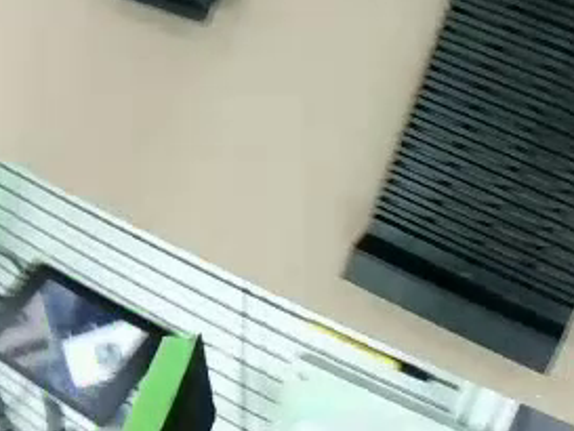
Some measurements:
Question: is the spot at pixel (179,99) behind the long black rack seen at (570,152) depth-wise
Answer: yes

